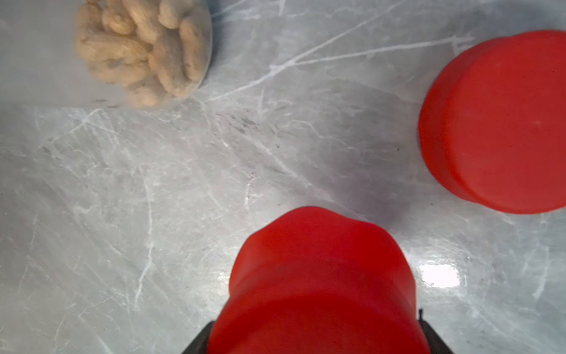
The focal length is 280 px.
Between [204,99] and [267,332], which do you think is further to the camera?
[204,99]

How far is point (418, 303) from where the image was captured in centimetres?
14.7

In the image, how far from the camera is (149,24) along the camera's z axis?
136 millimetres

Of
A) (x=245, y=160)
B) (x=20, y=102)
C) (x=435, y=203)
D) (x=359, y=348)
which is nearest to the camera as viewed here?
(x=359, y=348)

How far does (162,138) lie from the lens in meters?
0.181

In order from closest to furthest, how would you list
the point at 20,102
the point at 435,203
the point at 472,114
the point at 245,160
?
the point at 472,114
the point at 435,203
the point at 245,160
the point at 20,102

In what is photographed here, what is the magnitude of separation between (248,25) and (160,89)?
55 mm

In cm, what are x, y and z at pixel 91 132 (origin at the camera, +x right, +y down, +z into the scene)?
(-12.4, -2.7, 19.8)

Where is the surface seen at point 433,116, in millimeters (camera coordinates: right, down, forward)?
(65, -25, 112)

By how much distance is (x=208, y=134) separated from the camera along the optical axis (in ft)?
0.559

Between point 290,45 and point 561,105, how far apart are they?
0.120 m

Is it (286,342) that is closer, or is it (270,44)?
(286,342)

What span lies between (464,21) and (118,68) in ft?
0.563

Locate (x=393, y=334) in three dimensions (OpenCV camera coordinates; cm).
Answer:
(2.6, 3.5, 6.2)

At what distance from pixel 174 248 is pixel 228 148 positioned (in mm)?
77

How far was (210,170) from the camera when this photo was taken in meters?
0.174

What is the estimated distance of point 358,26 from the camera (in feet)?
0.438

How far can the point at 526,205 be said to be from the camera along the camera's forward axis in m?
0.097

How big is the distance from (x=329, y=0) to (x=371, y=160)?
0.255 feet

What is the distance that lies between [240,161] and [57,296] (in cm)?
18.9

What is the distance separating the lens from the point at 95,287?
22.3 centimetres

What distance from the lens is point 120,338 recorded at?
8.84 inches

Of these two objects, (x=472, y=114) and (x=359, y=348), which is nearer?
(x=359, y=348)
